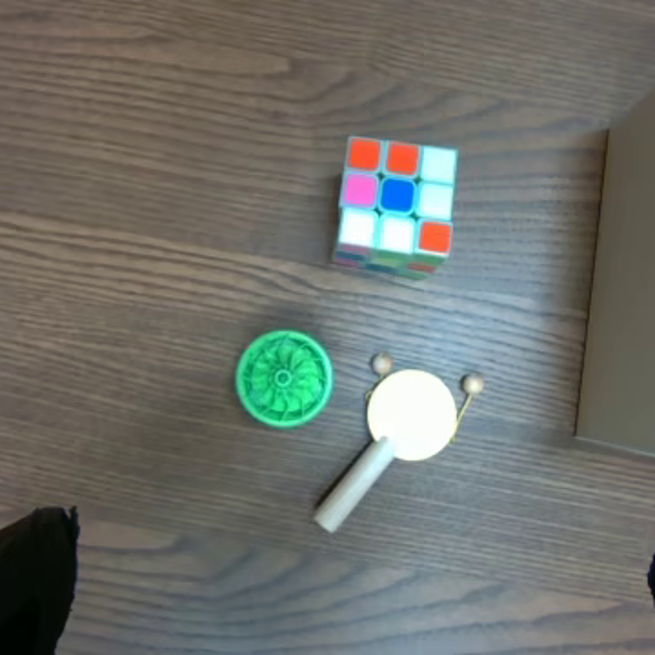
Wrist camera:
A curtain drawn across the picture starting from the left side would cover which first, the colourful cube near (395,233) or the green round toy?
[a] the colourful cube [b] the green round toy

b

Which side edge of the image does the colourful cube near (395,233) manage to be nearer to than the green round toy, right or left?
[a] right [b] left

a

